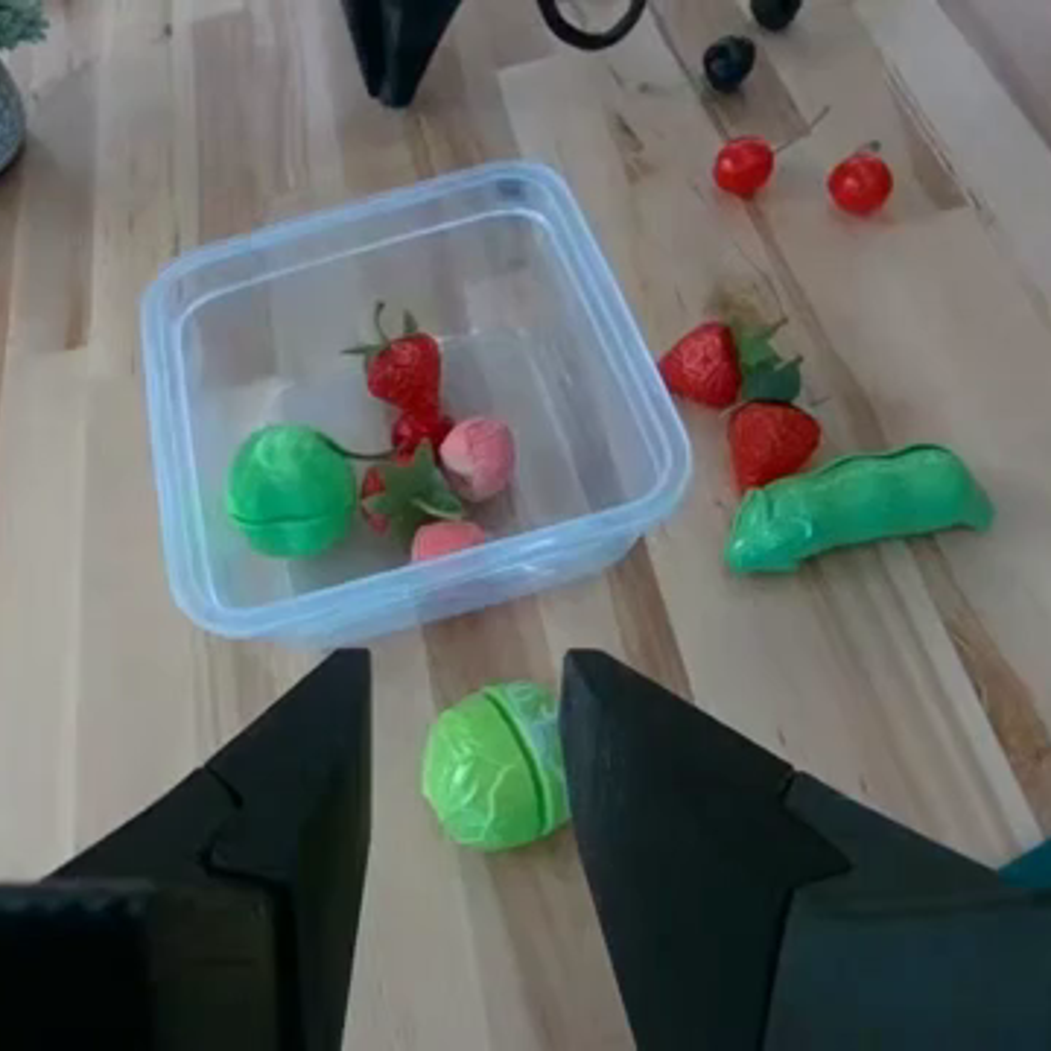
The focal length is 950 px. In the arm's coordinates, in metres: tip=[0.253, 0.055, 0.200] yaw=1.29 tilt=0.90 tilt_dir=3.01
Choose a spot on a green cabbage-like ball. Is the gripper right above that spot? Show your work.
Green cabbage-like ball: pixel (486, 766)
Spot straight below the gripper: (562, 952)
Gap right in the image ≈ -0.017 m
Gap up in the image ≈ 0.049 m
Image right, in the arm's axes = (cos(yaw), sin(yaw)) = (cos(1.29), sin(1.29)) = (0.277, 0.961)
Image up, in the arm's axes = (-sin(yaw), cos(yaw)) = (-0.961, 0.277)
Move = gap right × image right + gap up × image up = -0.017 × (0.277, 0.961) + 0.049 × (-0.961, 0.277) = (-0.052, -0.003) m
Target = tip + move = (0.253, 0.055) + (-0.052, -0.003) = (0.201, 0.052) m
Length of the move = √((-0.052)² + (-0.003)²) = 0.052 m
Lined up (within 0.02 m)? 0.052 ≥ 0.02, so no
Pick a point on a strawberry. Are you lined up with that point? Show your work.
Strawberry: pixel (398, 369)
Spot straight below the gripper: (562, 952)
Gap right in the image ≈ -0.044 m
Gap up in the image ≈ 0.206 m
Image right, in the arm's axes = (cos(yaw), sin(yaw)) = (cos(1.29), sin(1.29)) = (0.277, 0.961)
Image up, in the arm's axes = (-sin(yaw), cos(yaw)) = (-0.961, 0.277)
Move = gap right × image right + gap up × image up = -0.044 × (0.277, 0.961) + 0.206 × (-0.961, 0.277) = (-0.210, 0.015) m
Target = tip + move = (0.253, 0.055) + (-0.210, 0.015) = (0.043, 0.070) m
Length of the move = √((-0.210)² + 0.015²) = 0.211 m
Lined up (within 0.02 m)? 0.211 ≥ 0.02, so no
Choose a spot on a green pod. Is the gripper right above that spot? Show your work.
Green pod: pixel (859, 509)
Spot straight below the gripper: (562, 952)
Gap right in the image ≈ 0.114 m
Gap up in the image ≈ 0.134 m
Image right, in the arm's axes = (cos(yaw), sin(yaw)) = (cos(1.29), sin(1.29)) = (0.277, 0.961)
Image up, in the arm's axes = (-sin(yaw), cos(yaw)) = (-0.961, 0.277)
Move = gap right × image right + gap up × image up = 0.114 × (0.277, 0.961) + 0.134 × (-0.961, 0.277) = (-0.097, 0.147) m
Target = tip + move = (0.253, 0.055) + (-0.097, 0.147) = (0.156, 0.202) m
Length of the move = √((-0.097)² + 0.147²) = 0.176 m
Lined up (within 0.02 m)? 0.176 ≥ 0.02, so no
